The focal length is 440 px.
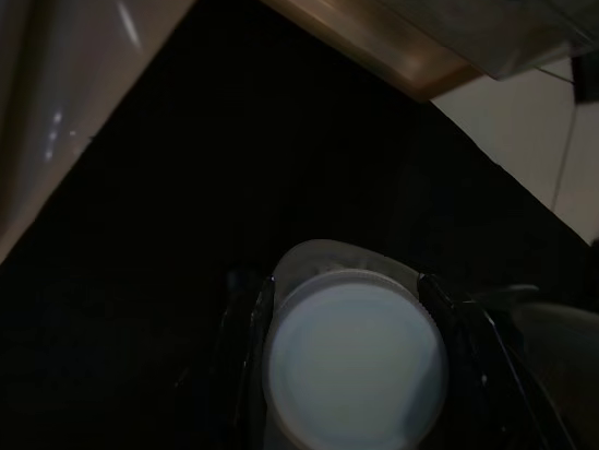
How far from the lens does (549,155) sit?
75.0 centimetres

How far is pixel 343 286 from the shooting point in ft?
0.269

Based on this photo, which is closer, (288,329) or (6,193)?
(288,329)

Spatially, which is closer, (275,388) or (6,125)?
(275,388)

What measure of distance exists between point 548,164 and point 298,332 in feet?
2.656

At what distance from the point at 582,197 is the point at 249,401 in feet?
2.868

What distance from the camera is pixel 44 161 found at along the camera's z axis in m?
0.527

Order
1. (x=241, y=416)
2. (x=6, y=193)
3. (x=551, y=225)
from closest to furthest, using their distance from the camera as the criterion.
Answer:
(x=241, y=416)
(x=6, y=193)
(x=551, y=225)

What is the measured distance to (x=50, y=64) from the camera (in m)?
0.534

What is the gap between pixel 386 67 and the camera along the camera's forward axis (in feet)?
1.963

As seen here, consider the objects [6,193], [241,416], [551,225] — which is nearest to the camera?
[241,416]

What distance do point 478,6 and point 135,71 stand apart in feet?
1.369

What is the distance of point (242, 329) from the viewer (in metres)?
0.081

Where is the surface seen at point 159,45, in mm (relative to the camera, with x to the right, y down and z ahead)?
(-175, -225, 560)

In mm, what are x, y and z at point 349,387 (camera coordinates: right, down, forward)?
(9, 30, 79)

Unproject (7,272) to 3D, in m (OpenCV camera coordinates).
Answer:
(-0.333, 0.054, 0.503)

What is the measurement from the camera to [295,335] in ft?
0.266

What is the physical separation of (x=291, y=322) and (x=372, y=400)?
2.1 centimetres

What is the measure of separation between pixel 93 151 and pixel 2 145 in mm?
102

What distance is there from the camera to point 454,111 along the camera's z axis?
0.686 metres

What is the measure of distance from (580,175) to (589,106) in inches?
4.94

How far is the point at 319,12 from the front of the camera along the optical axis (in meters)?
0.568

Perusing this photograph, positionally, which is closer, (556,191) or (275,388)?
(275,388)
